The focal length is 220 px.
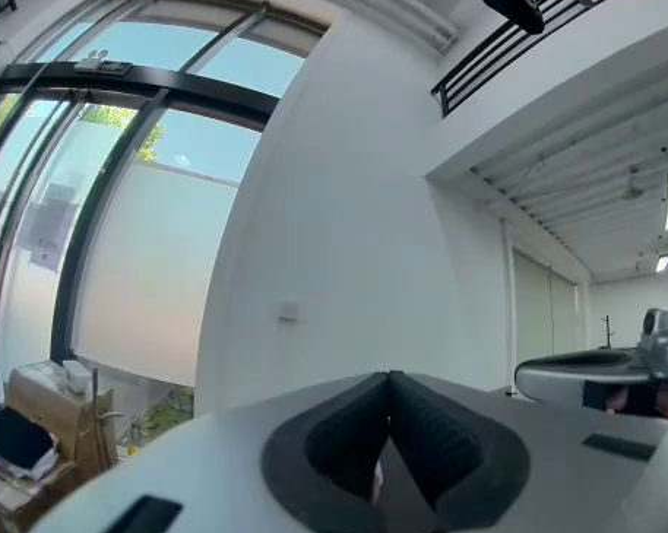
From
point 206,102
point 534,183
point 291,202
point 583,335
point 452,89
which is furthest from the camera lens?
point 583,335

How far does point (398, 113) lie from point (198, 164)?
1.576 m

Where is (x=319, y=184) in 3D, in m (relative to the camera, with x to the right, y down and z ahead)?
(-0.092, -0.460, 1.216)

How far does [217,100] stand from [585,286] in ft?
22.067

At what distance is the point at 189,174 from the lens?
4.274 ft

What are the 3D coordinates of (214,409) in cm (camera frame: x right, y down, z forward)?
(-53.8, 60.1, 82.9)

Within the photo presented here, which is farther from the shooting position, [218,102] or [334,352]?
[218,102]

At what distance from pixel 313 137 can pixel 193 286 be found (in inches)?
42.89

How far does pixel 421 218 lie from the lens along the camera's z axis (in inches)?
56.88

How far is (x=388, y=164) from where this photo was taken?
1429 millimetres

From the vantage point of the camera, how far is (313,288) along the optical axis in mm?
1105

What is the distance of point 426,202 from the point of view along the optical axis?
1.491 meters

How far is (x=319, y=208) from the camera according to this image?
3.905 ft

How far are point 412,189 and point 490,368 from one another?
159.8cm

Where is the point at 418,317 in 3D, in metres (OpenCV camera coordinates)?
(0.518, 0.323, 1.272)

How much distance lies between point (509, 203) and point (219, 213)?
2.651 meters

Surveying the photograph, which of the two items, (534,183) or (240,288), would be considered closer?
(240,288)

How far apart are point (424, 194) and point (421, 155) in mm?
383

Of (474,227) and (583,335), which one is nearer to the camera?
(474,227)

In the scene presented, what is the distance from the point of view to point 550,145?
1059 millimetres

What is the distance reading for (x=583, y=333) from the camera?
2.684 metres

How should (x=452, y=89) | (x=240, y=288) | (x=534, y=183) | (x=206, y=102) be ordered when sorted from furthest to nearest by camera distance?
1. (x=452, y=89)
2. (x=534, y=183)
3. (x=206, y=102)
4. (x=240, y=288)

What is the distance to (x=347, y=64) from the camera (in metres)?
1.498
